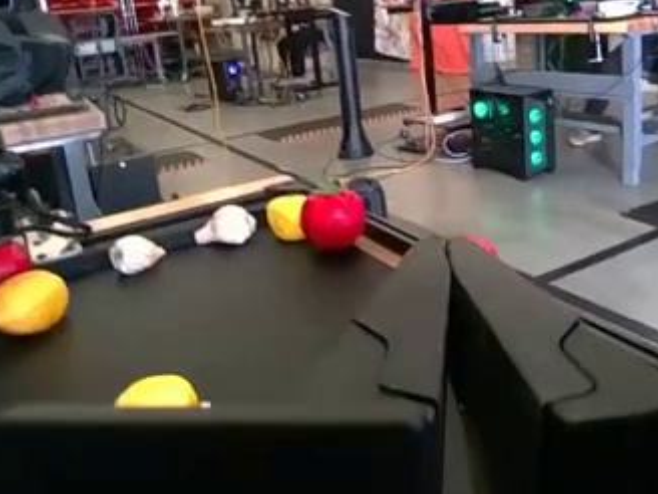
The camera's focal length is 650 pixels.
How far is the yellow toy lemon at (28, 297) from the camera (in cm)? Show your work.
Physical size ≈ 5.5 cm
Edges: (28, 272), (28, 334)
Size in the image = 334 - 272 = 62 px
Distance = focal length · physical size / size in the image = 650 · 5.5 / 62 = 57.7 cm
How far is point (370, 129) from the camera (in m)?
4.659
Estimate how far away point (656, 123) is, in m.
3.692
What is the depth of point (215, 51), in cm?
553.0
